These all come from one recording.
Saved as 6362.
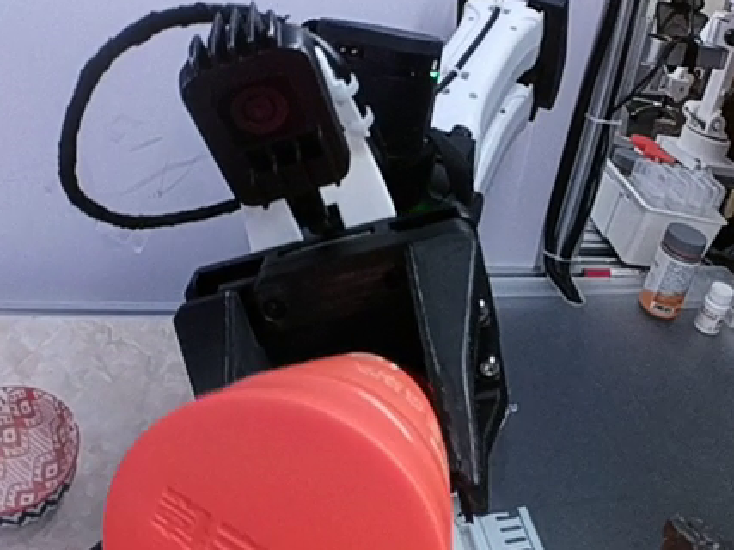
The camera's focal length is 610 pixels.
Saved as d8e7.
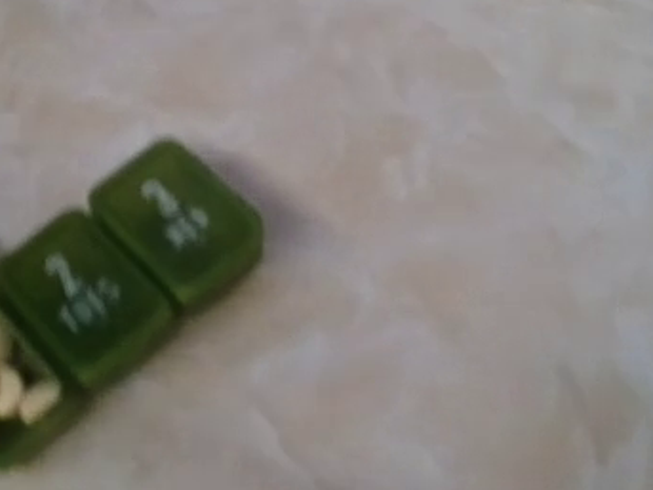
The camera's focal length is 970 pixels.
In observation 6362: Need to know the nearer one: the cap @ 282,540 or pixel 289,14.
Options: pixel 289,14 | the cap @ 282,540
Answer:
the cap @ 282,540
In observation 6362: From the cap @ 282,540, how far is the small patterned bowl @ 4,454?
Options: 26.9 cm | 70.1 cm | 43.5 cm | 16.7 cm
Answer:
43.5 cm
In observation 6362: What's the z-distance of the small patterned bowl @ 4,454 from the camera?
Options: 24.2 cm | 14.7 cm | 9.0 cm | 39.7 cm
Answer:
39.7 cm
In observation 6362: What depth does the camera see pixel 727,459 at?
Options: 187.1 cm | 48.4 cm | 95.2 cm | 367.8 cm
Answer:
48.4 cm
